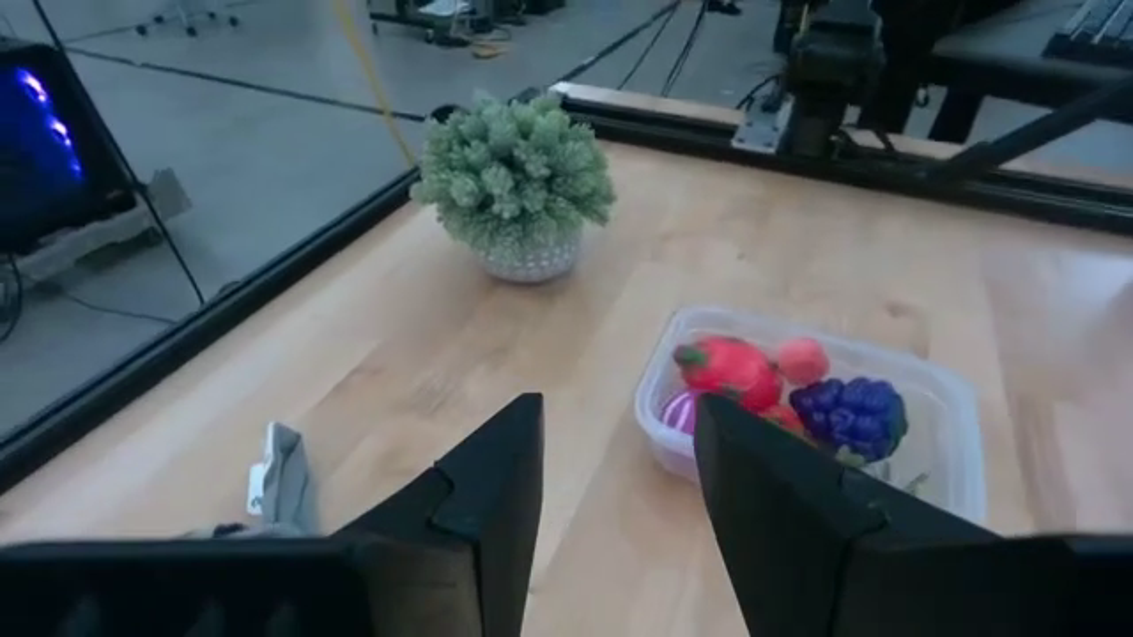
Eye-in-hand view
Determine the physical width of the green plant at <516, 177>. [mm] 127 mm
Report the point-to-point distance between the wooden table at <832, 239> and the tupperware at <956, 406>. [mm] 266 mm
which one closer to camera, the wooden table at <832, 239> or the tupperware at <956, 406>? the tupperware
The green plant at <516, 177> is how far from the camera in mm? 408 mm
